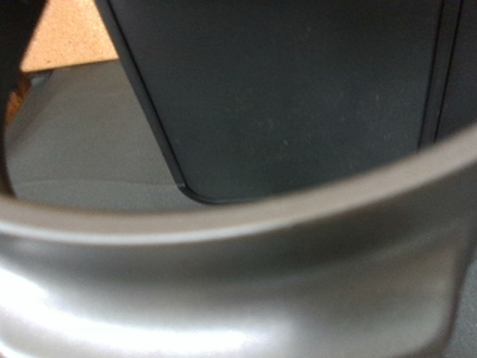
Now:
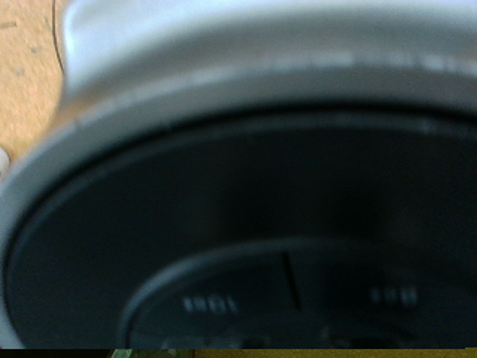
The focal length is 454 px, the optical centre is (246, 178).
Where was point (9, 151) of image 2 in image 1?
out of view
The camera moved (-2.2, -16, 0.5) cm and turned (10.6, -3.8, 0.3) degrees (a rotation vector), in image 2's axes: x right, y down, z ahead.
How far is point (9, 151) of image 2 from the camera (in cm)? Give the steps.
Same point in image 1: out of view, so can't triangulate
Estimated depth ≈ 46.3 cm
